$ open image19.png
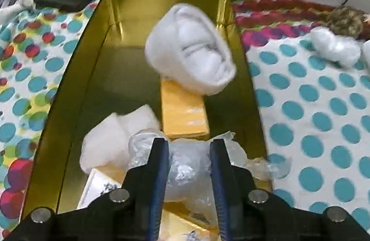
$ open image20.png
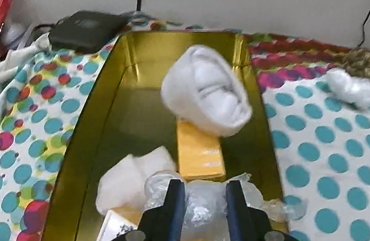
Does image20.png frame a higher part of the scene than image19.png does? Yes.
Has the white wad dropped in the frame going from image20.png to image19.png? No.
